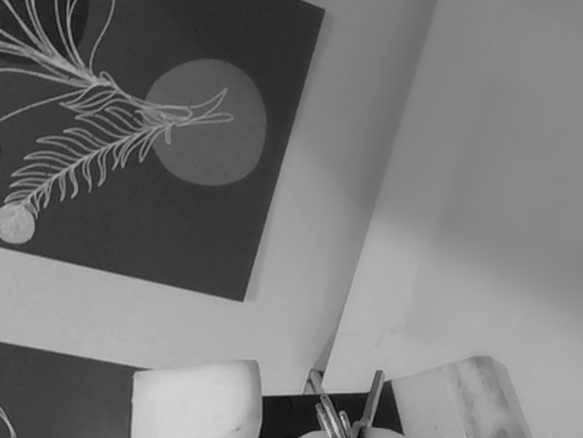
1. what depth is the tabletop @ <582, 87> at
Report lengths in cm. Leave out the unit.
39.1
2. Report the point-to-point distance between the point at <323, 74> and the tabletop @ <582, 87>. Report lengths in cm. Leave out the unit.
42.9
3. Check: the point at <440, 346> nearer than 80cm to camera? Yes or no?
yes
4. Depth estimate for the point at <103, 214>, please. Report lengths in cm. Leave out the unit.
76.1
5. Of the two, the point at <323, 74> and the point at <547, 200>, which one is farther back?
point at <323, 74>
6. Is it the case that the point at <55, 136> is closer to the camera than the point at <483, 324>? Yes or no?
no
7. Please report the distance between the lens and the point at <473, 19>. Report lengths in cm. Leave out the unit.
60.9
